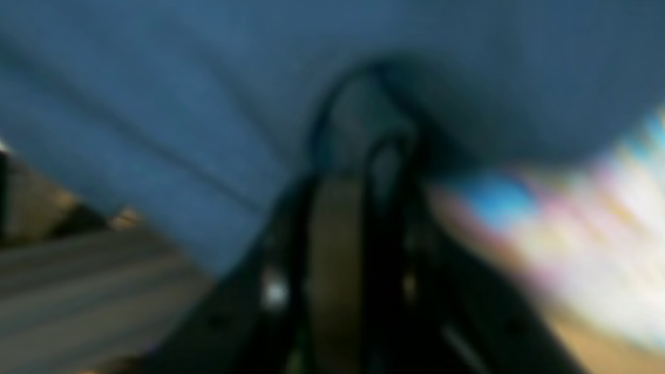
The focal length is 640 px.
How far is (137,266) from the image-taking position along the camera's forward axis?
34.5 centimetres

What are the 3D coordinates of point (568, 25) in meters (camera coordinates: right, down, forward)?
(0.045, -0.030, 0.125)

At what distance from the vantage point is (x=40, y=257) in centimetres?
32.3

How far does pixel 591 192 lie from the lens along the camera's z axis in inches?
5.66

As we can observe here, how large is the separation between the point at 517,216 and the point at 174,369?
10.1cm

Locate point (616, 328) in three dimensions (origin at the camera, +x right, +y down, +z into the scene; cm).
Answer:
(6.6, 3.3, 14.4)

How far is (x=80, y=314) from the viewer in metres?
0.315

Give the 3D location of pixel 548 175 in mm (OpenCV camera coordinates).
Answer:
(48, -2, 141)

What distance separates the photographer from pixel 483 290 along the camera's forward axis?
86 mm

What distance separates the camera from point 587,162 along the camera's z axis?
0.446 feet

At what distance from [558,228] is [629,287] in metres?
0.021

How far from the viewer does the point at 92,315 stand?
1.046 ft

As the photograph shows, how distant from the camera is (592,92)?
12.7 cm

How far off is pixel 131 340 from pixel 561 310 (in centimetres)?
24.9

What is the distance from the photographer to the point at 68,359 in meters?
0.309
